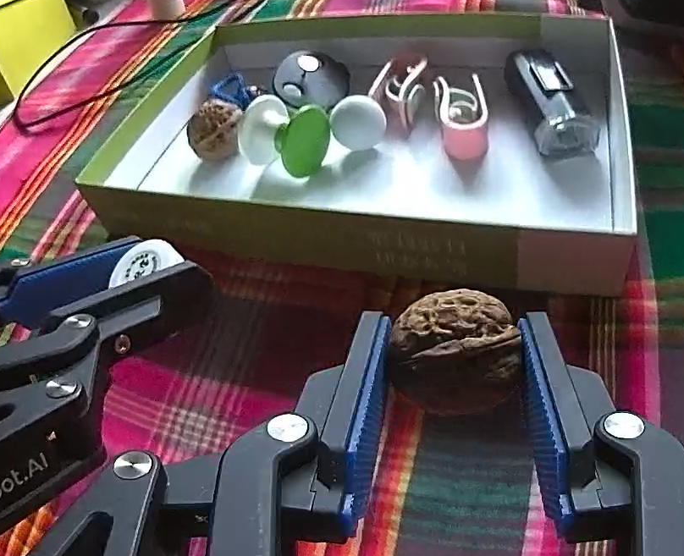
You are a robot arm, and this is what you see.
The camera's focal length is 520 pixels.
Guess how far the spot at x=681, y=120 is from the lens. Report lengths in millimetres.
About 208 millimetres.
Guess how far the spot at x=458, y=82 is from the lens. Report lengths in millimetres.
About 259 millimetres.
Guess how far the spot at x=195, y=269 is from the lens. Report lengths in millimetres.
About 150 millimetres.
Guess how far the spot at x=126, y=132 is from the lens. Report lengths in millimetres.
About 253 millimetres.
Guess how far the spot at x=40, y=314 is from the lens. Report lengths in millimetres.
About 145 millimetres.
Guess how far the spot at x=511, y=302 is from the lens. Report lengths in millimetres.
About 177 millimetres.
